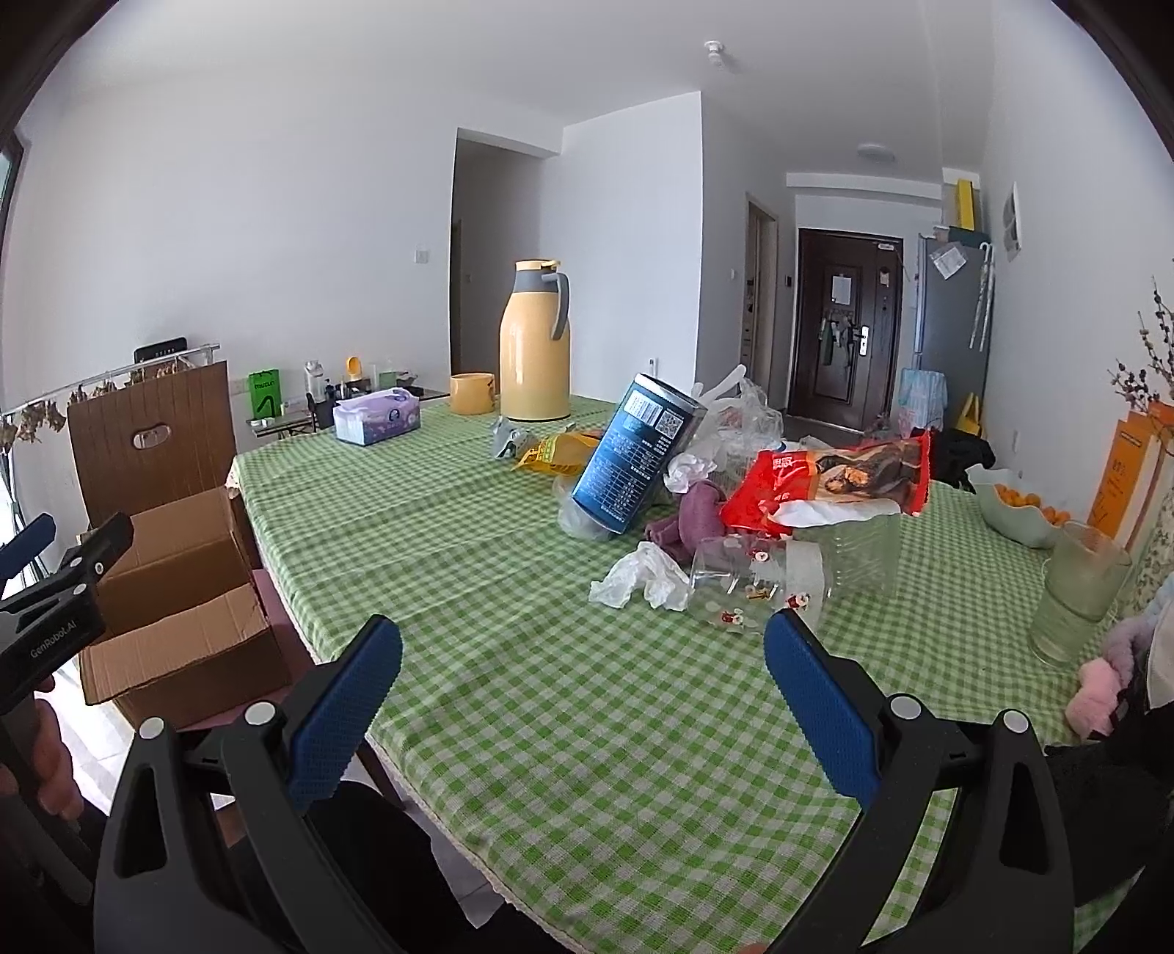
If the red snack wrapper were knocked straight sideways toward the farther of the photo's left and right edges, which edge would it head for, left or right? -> left
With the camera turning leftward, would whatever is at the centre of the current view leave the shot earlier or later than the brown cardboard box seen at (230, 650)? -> earlier
